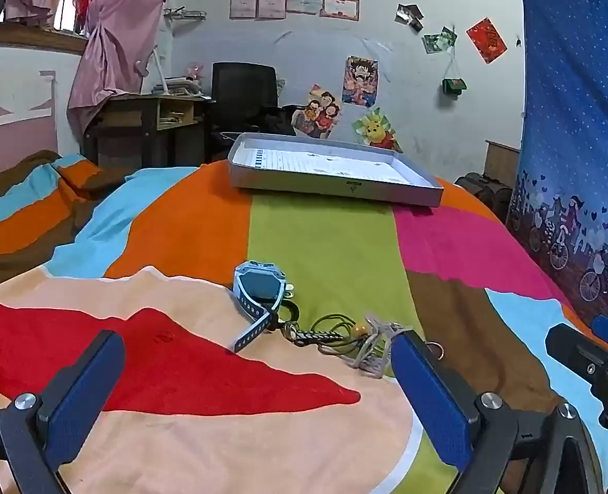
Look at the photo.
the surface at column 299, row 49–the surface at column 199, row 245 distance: 2223 millimetres
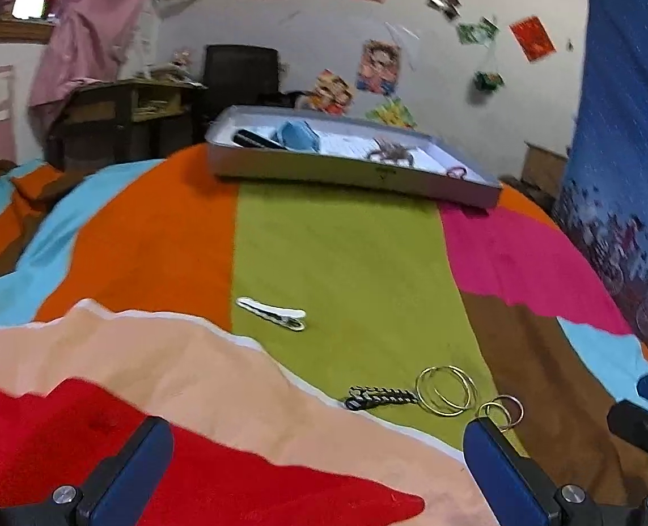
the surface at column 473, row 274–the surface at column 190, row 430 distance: 300 millimetres
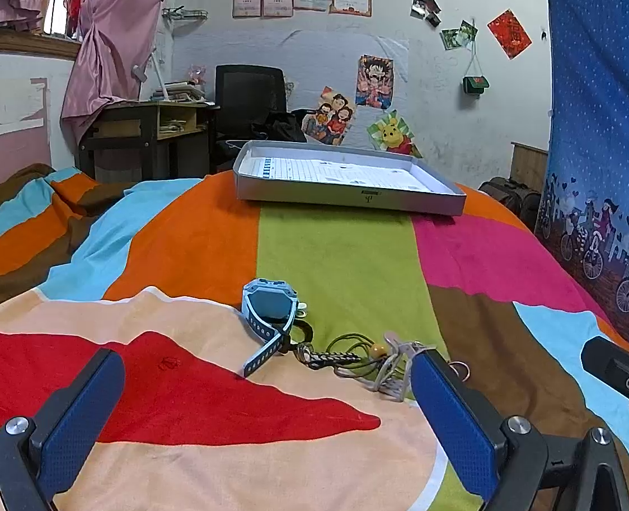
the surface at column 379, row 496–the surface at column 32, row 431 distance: 199 millimetres
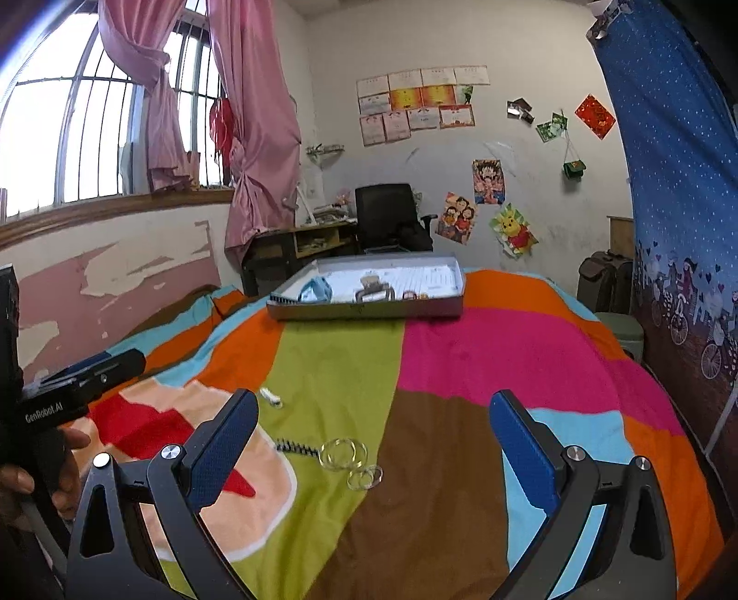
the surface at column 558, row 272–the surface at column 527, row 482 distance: 2451 millimetres
